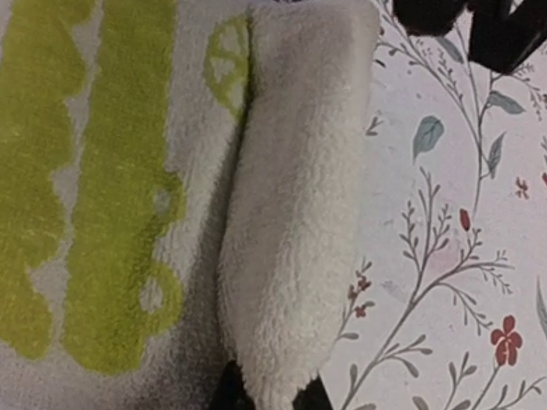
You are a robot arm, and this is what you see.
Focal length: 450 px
The left-right offset of the towel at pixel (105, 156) with respect to the end effector is 3.9 cm left.
Projected onto the approach axis, the distance from the fingertips to the towel comes to 2.9 cm.
In the camera picture, the jaws need to travel toward the towel by going up.
